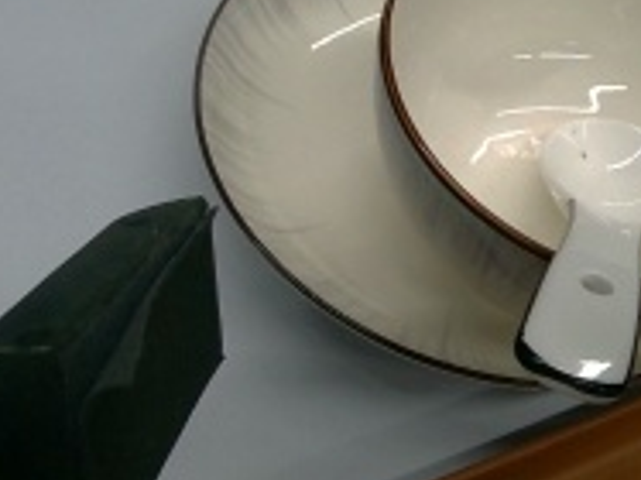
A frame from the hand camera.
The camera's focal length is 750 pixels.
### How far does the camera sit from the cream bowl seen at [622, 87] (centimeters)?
20.0 cm

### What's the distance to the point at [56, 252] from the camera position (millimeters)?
209 mm

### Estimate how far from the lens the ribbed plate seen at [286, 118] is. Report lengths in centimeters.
22.6 cm

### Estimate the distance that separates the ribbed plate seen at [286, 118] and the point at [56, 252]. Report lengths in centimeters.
7.3 cm

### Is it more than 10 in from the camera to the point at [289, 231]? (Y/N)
N

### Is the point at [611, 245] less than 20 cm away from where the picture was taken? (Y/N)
Y

